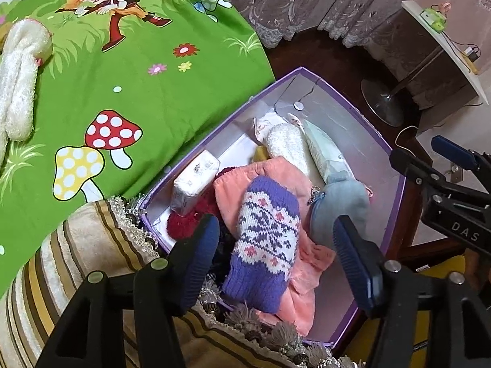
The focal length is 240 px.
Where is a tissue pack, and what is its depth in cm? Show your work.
Pixel: (195, 183)
Endpoints: (180, 173), (204, 191)
Size in the image = sqrt((204 - 180)**2 + (191 - 173)**2) = 30 px
True size ~ 2.9 cm
Depth = focal length * true size / size in the image = 240 * 2.9 / 30 = 23.2 cm
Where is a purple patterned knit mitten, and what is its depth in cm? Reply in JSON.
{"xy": [266, 237], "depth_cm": 20.3}
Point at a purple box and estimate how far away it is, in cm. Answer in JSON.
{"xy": [383, 158], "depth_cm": 36.3}
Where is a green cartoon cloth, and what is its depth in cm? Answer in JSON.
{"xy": [134, 76], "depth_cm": 23.2}
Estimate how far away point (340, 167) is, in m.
0.294
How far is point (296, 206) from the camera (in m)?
0.254
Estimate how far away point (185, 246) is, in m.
0.085
